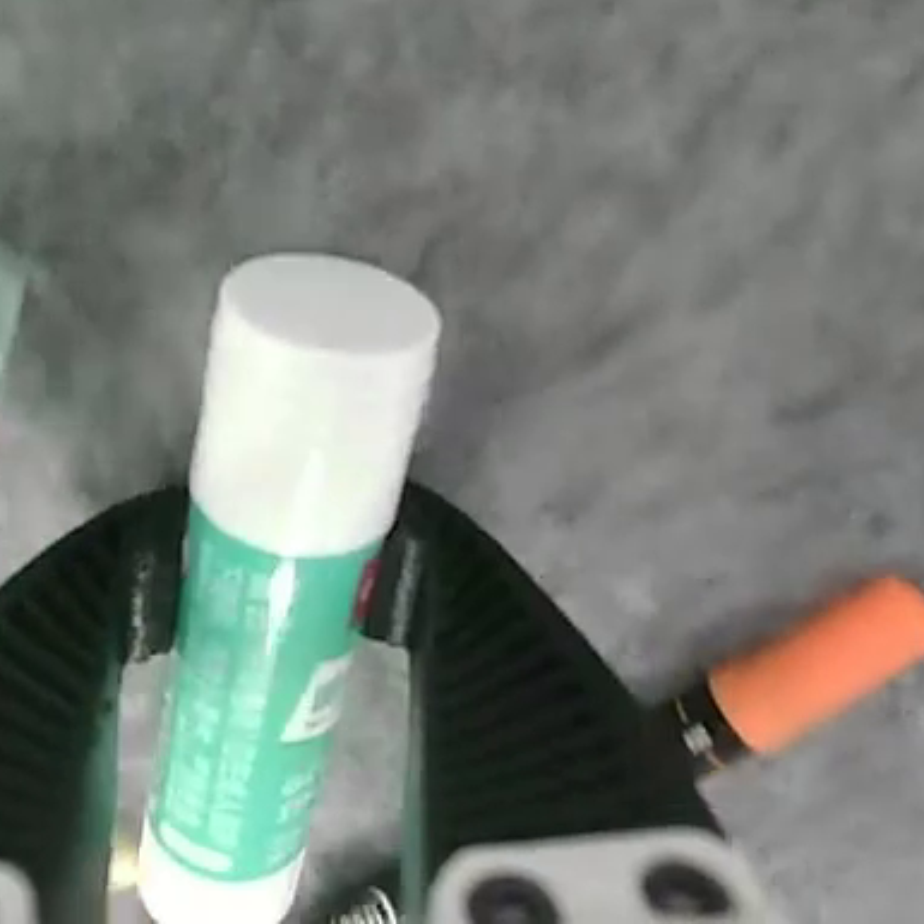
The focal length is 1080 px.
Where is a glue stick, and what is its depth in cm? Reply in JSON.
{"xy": [322, 346], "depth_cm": 8.9}
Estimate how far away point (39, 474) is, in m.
0.116
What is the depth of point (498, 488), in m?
0.120
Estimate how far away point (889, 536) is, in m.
0.125
